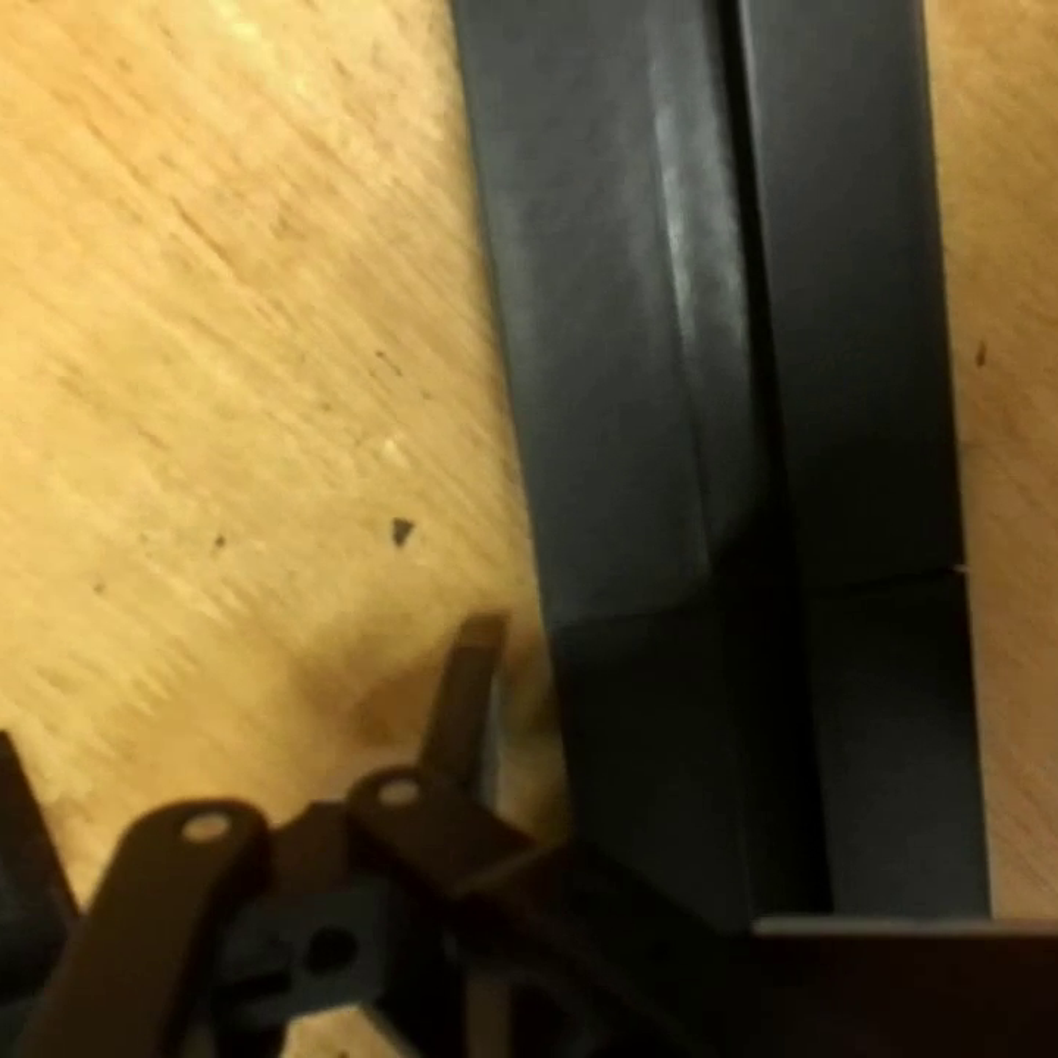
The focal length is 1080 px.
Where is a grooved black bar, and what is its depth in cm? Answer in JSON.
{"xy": [836, 78], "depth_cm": 15.4}
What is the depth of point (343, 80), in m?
0.157
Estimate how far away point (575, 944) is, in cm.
8.5
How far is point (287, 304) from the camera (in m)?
0.162
